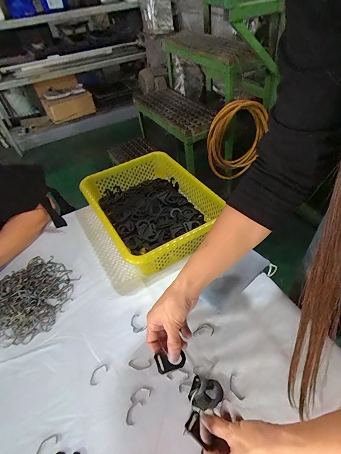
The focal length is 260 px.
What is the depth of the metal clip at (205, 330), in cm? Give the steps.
Endpoints: (193, 331), (215, 330)
Actual size: about 4.1 cm
Apparent size = sqrt((215 - 193)^2 + (331 - 330)^2) = 22 px
Distance from the camera = focal length * actual size / apparent size = 260 * 4.1 / 22 = 48.5 cm
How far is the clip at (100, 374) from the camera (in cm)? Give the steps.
Endpoints: (106, 363), (91, 385)
Actual size: about 4.5 cm
Apparent size = sqrt((106 - 91)^2 + (385 - 363)^2) = 27 px
Distance from the camera = focal length * actual size / apparent size = 260 * 4.5 / 27 = 43.3 cm
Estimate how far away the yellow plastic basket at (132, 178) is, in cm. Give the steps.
Endpoints: (129, 161), (188, 255)
Actual size: about 28.2 cm
Apparent size = sqrt((188 - 129)^2 + (255 - 161)^2) = 111 px
Distance from the camera = focal length * actual size / apparent size = 260 * 28.2 / 111 = 66.1 cm
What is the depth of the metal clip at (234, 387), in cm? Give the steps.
Endpoints: (231, 374), (242, 400)
Actual size: about 4.6 cm
Apparent size = sqrt((242 - 231)^2 + (400 - 374)^2) = 28 px
Distance from the camera = focal length * actual size / apparent size = 260 * 4.6 / 28 = 42.7 cm
